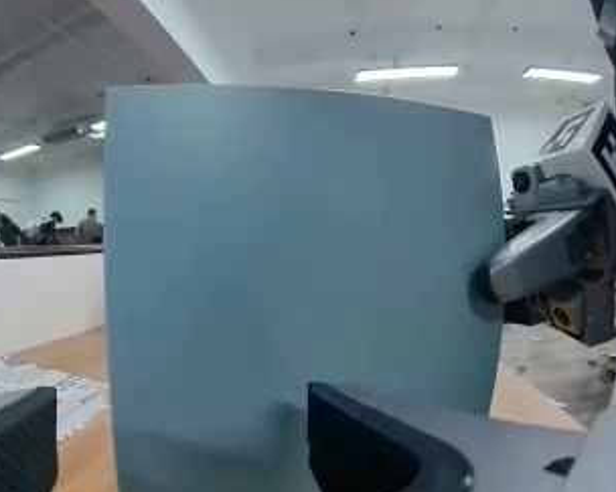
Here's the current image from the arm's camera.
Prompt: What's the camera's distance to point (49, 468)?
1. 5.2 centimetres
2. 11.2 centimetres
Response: 1

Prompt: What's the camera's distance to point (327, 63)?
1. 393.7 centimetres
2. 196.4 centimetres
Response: 1

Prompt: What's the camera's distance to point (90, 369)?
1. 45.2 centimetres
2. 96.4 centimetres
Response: 1

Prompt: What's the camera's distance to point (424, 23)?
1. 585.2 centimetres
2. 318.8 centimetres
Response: 2

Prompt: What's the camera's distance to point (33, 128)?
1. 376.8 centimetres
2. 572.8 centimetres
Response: 1

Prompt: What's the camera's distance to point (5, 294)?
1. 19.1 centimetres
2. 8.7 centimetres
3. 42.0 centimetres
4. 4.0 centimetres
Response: 3

